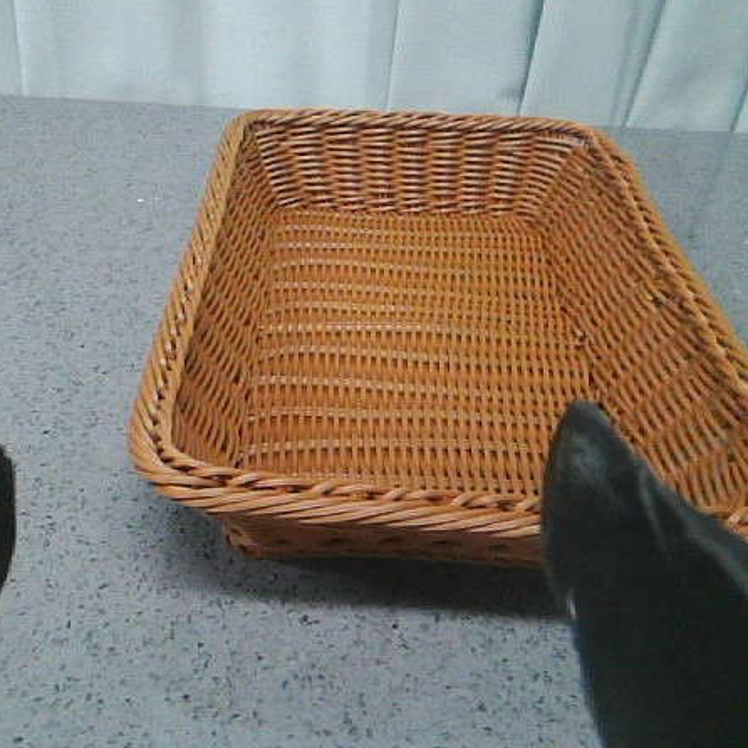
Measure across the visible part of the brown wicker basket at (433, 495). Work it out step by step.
Actual size ~ 24.1 cm
Edge pixels: (159, 327), (744, 348)
Size in pixels = sqrt((744 - 159)**2 + (348 - 327)**2) = 585 px
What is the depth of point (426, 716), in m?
0.277
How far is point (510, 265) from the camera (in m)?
0.492
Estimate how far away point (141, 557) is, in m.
0.325
